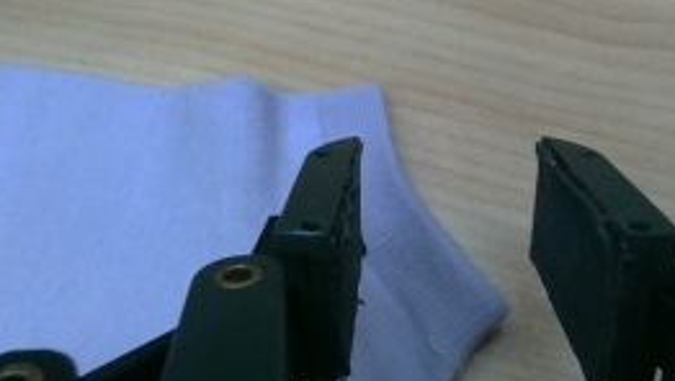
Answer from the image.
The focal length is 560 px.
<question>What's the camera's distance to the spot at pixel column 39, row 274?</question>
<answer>139 mm.</answer>
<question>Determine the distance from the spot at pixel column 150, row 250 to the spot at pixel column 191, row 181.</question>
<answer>18 mm.</answer>
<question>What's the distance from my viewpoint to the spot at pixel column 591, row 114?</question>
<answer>132 mm.</answer>
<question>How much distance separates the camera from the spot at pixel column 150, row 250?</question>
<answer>136 mm.</answer>
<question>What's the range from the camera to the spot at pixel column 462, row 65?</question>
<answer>144 mm.</answer>
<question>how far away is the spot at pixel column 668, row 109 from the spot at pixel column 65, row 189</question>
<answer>151 mm.</answer>
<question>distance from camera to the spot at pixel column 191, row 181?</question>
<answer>141 mm.</answer>
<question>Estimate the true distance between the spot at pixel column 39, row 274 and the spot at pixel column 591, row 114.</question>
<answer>136 mm.</answer>
